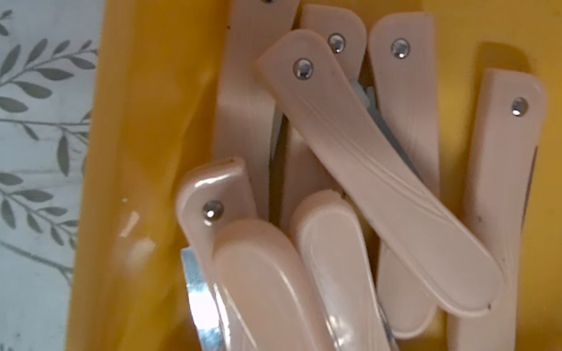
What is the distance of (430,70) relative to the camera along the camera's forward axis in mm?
135

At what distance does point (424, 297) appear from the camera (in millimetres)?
147

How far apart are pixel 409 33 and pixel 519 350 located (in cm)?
11.0

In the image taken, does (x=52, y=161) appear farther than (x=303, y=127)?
Yes

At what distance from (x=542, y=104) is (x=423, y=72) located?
0.134ft

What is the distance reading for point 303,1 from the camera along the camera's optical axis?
0.480ft

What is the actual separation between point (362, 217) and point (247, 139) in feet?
0.133

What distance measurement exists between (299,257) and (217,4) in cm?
7.4

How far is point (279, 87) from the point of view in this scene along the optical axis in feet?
0.439

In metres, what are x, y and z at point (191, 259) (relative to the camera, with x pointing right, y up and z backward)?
(-0.025, -0.022, -0.143)

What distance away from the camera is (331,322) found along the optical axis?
0.470ft

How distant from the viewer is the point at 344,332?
0.473ft

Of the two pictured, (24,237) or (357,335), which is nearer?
(357,335)

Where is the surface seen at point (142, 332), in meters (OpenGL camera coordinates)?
(-0.036, -0.039, -0.135)

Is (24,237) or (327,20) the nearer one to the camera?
(327,20)

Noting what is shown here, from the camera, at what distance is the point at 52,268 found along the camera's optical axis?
16.8 cm

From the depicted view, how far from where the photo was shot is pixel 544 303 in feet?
0.516

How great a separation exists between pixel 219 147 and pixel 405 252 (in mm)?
63

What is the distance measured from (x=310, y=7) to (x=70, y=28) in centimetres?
7.7

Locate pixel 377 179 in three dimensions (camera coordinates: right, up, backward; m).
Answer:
(0.028, -0.001, -0.135)

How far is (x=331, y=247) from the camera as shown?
0.455 feet
